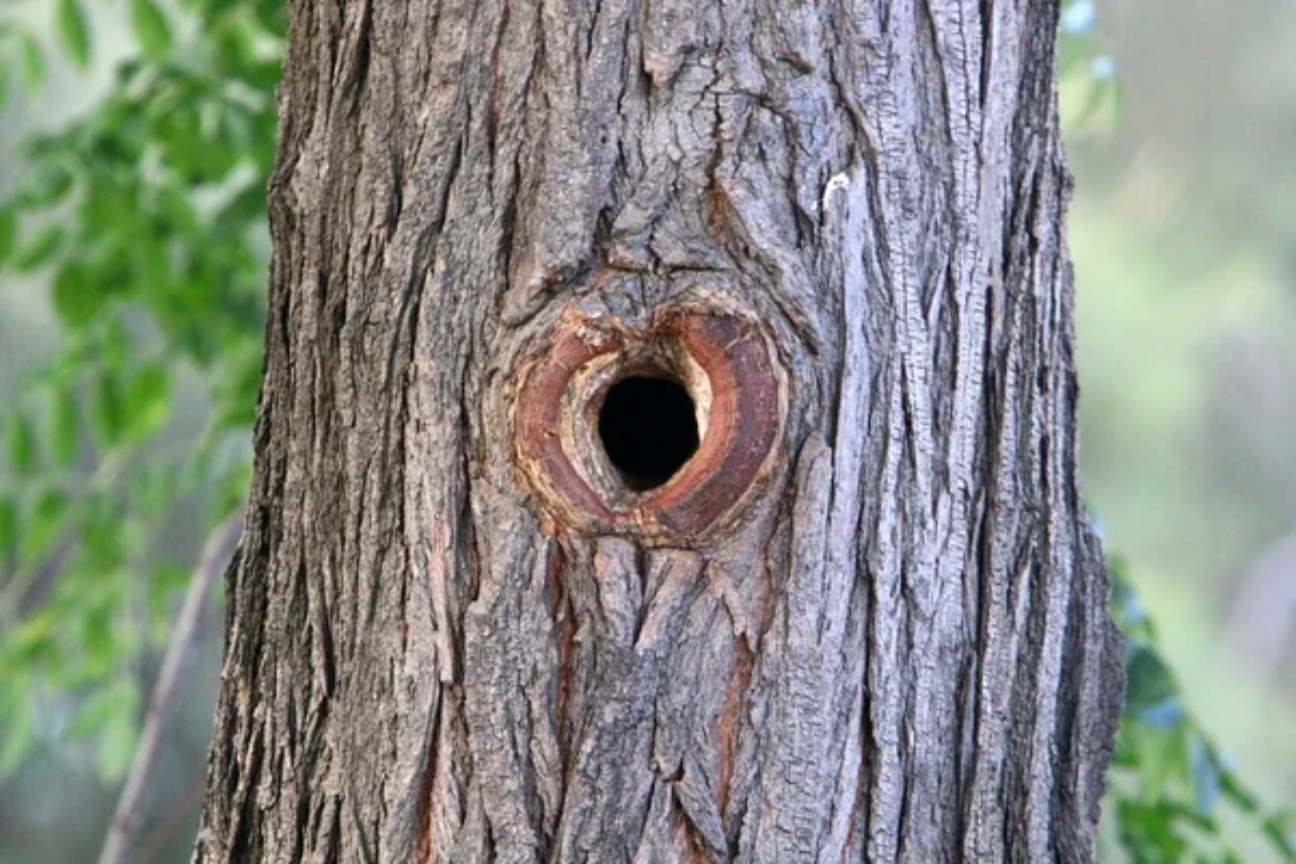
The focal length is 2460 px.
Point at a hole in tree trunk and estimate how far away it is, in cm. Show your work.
Location: (649, 428)
Opposite edges: (646, 376), (649, 489)
Size in pixels = √((649 − 646)² + (489 − 376)²) = 113 px
True size ≈ 4.9 cm
Distance from the camera = focal length × true size / size in pixels = 2460 × 4.9 / 113 = 106.7 cm
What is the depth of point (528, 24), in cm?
99.6
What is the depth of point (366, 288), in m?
1.01
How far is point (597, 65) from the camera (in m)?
0.99
